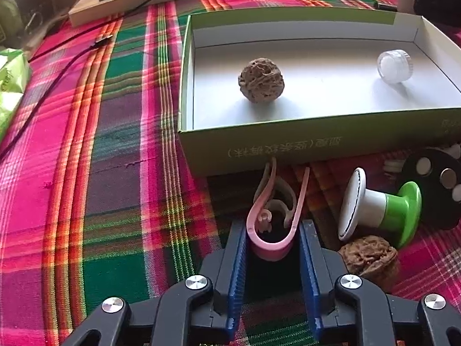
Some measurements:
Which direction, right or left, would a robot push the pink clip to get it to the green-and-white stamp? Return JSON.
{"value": "right"}
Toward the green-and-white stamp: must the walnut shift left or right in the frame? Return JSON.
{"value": "right"}
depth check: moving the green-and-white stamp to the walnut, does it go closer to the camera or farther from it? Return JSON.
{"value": "farther"}
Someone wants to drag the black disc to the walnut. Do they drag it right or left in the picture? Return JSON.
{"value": "left"}
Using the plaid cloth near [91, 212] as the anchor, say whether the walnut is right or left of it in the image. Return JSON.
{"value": "right"}
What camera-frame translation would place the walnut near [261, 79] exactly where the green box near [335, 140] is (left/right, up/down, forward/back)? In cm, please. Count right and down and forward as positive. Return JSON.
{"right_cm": 3.9, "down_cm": 3.9, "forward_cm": -2.5}
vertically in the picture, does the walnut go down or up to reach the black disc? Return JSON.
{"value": "down"}
